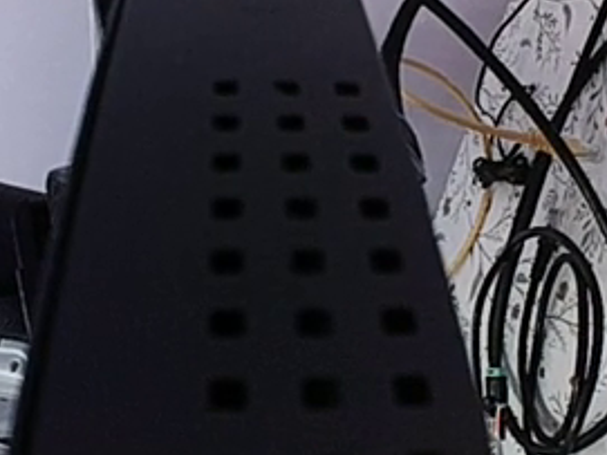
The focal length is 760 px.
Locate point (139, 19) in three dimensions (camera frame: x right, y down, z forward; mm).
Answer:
(-16, -21, 74)

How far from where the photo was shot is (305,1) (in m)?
0.08

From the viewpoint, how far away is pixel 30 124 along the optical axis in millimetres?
682

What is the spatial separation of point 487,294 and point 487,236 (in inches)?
2.18

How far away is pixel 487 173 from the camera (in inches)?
22.17

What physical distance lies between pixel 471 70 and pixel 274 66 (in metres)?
0.65

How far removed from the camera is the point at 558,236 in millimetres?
426

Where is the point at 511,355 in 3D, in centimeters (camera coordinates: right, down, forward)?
(13.5, 8.2, 47.7)

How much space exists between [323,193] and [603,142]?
1.367 feet

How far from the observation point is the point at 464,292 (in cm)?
58.1

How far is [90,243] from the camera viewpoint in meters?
0.05

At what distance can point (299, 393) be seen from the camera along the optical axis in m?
0.04

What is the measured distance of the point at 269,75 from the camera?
0.07 metres

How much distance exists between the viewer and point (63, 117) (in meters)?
0.68

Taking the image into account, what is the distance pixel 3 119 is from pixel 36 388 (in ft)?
2.29

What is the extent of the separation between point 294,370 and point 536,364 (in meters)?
0.43

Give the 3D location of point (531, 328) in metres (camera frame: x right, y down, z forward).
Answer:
(0.143, 0.063, 0.462)

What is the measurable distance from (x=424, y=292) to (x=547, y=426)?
0.40m
